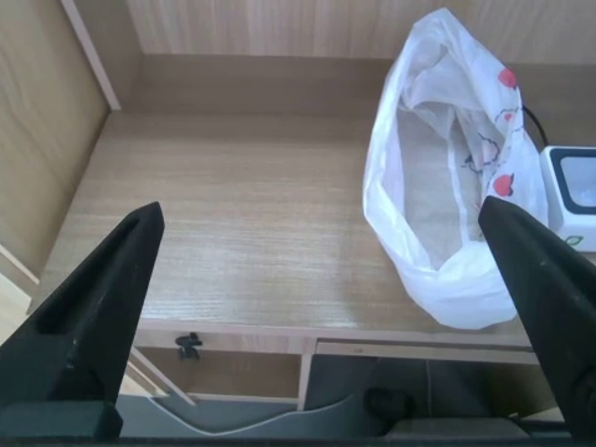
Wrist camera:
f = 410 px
> Let me know the depth of the spot at pixel [80, 122]. [millimeters] Just the number.
475
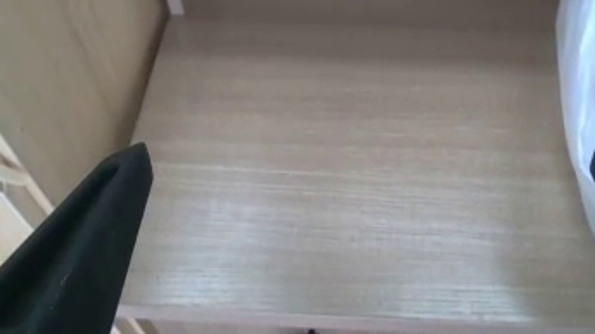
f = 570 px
> Let me know the depth of the spot at pixel [426, 184]. [millimeters] Just the number.
430
